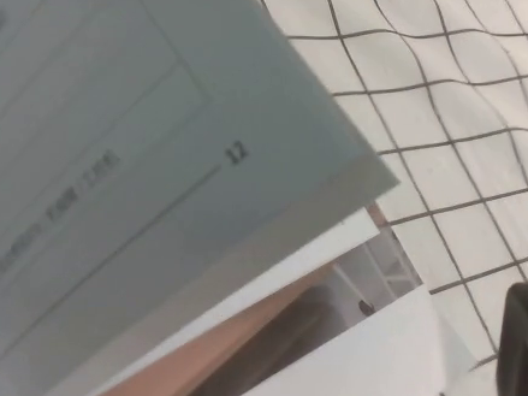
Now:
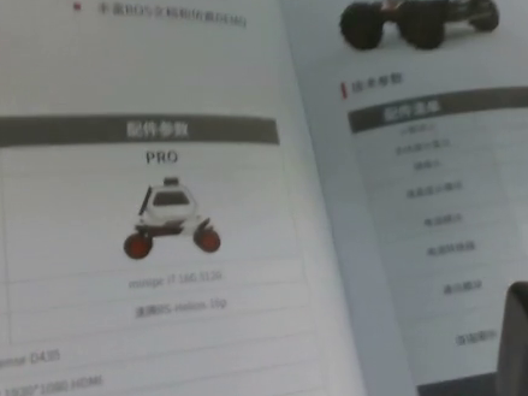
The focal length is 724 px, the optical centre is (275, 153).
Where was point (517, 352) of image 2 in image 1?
on the gripper
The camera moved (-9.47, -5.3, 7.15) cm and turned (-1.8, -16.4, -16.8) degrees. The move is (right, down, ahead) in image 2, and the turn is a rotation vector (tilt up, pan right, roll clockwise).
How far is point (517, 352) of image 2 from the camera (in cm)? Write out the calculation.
Match in image 1: it moves with the camera, so can't triangulate
Estimated depth ~ 10.5 cm
